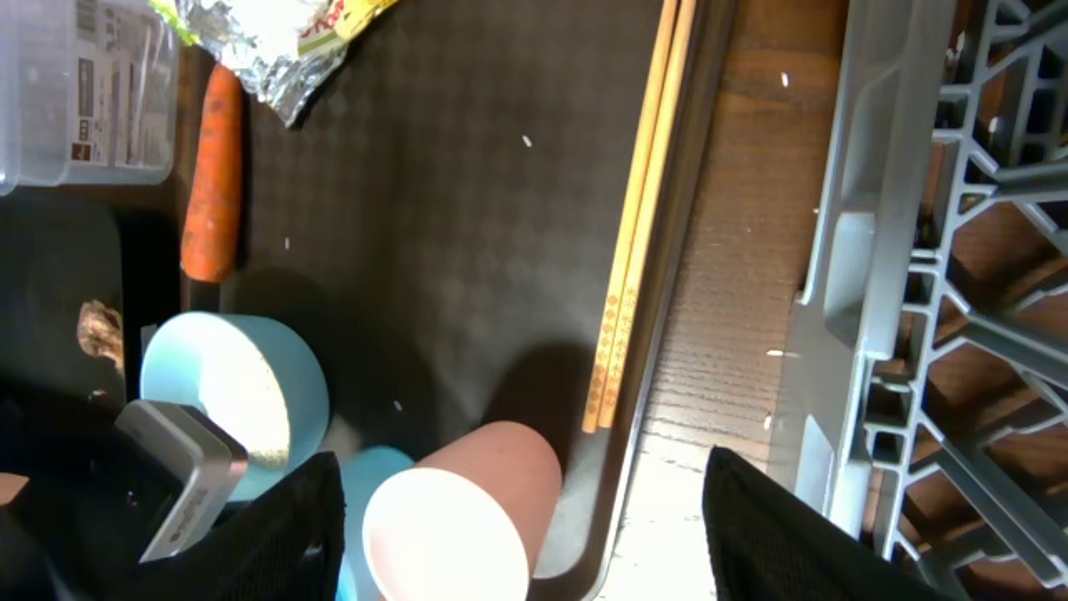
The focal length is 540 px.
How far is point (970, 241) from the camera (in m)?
0.213
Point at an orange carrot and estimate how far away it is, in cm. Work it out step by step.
Position in the image: (212, 216)
Endpoints: (204, 281), (231, 74)
Apparent span = √((231 - 204)² + (281 - 74)²) = 209 px
Physical span ≈ 12.5 cm
Distance from the camera = focal length · physical span / apparent span = 540 · 12.5 / 209 = 32.3 cm
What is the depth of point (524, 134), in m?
0.271
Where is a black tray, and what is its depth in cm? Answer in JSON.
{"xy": [436, 206], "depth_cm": 29.4}
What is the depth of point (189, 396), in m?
0.351
